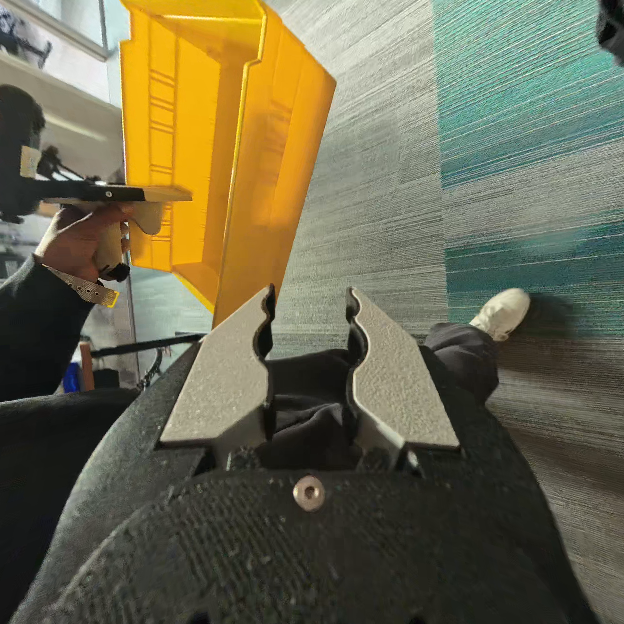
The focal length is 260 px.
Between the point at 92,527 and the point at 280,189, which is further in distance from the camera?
the point at 280,189

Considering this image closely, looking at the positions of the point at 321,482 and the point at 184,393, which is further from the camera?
the point at 184,393

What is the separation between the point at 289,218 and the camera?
0.856ft

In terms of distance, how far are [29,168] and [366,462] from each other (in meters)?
0.42

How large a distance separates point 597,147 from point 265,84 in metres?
1.00

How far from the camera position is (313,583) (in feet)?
0.13

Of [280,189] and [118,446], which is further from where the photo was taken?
[280,189]

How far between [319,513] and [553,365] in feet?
3.43

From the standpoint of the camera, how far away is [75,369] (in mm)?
1109

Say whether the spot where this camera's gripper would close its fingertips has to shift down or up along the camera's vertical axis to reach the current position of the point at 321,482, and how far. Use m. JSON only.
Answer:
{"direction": "down", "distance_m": 0.048}

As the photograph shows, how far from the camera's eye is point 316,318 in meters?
1.28

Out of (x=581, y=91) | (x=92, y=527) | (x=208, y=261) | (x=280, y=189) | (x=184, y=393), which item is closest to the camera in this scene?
(x=92, y=527)

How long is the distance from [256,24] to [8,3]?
351.1 centimetres

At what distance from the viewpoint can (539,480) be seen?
82.4 cm

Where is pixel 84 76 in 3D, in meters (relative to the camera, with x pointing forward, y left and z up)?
(2.774, 2.409, 2.498)

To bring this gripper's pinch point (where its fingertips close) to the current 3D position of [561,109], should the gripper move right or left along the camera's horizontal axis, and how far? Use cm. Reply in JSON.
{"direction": "right", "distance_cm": 70.7}

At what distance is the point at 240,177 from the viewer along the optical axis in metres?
0.20

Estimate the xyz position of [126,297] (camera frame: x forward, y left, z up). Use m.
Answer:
(2.569, 1.816, 0.142)

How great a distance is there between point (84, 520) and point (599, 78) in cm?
122.6

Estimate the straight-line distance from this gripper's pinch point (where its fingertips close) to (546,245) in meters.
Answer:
0.96

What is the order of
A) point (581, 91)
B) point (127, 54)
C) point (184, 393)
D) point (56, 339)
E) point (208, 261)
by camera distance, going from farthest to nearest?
point (581, 91), point (208, 261), point (56, 339), point (127, 54), point (184, 393)

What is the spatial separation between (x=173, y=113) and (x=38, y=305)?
0.27 meters

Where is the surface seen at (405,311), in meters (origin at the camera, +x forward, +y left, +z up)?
(1.036, -0.368, 0.001)

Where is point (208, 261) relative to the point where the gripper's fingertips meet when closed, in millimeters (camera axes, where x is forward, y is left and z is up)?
(278, 170, 69)

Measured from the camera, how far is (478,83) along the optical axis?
2.775 feet

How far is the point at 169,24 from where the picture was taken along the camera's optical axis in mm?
250

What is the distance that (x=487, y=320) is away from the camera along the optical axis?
30.54 inches
